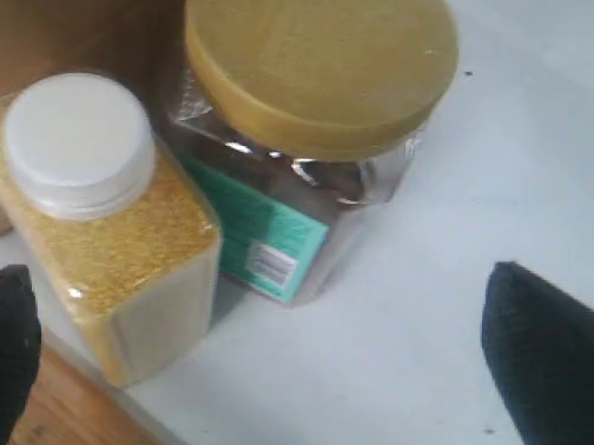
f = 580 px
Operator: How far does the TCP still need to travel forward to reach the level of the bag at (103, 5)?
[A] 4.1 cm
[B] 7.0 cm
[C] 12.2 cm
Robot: C
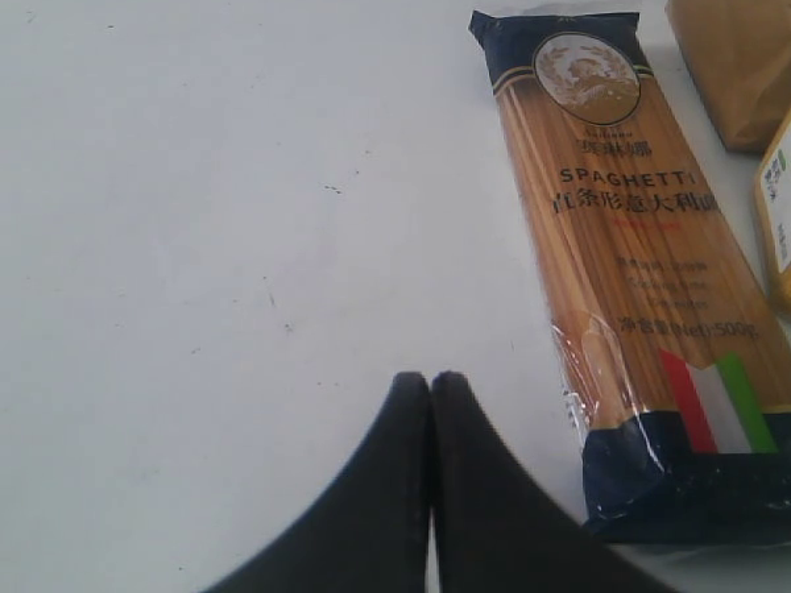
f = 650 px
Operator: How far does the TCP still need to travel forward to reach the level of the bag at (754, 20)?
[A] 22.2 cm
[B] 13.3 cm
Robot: A
